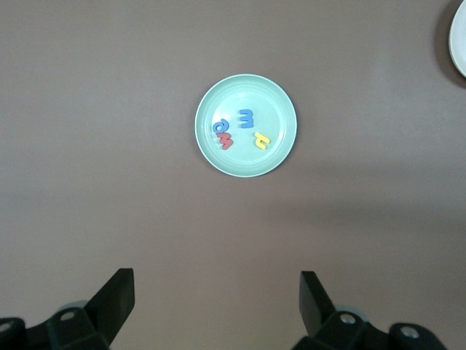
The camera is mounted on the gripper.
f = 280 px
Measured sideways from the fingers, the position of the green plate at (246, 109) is 3.2 centimetres right.
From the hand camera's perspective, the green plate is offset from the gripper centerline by 16.3 centimetres up.
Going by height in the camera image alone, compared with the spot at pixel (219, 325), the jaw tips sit higher.
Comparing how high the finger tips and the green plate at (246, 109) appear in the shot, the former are lower.
